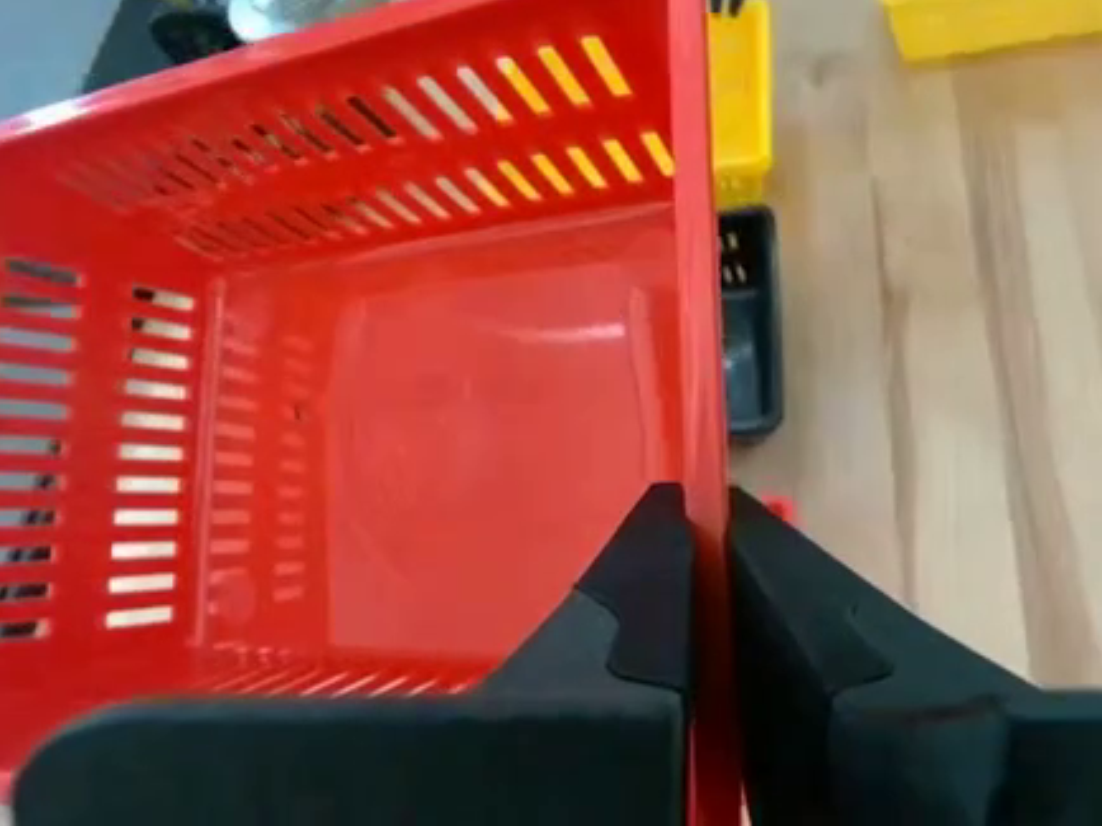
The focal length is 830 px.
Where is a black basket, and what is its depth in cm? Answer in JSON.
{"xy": [752, 329], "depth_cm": 41.8}
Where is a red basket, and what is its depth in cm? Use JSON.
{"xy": [311, 357], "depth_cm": 19.1}
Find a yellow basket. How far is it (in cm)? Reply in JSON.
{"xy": [961, 1], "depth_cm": 41.7}
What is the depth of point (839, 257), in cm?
43.0
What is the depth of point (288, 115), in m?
0.147
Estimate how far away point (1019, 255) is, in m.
0.402
